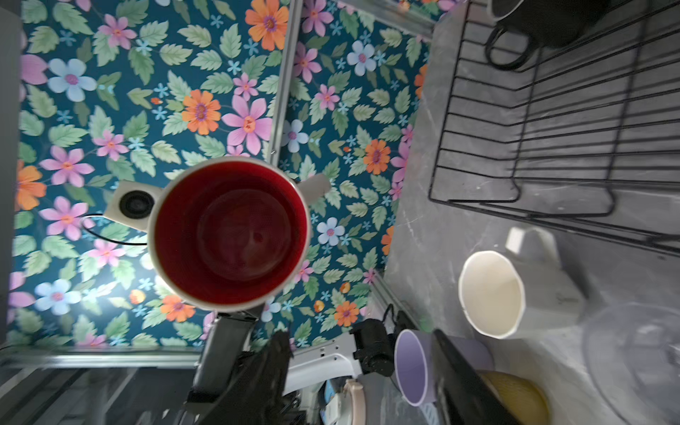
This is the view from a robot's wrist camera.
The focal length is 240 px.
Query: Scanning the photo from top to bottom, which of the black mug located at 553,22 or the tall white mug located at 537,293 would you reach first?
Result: The black mug
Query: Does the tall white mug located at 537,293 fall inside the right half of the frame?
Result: Yes
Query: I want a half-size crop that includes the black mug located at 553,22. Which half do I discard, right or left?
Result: Left
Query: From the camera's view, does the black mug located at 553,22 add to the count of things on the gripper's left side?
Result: No
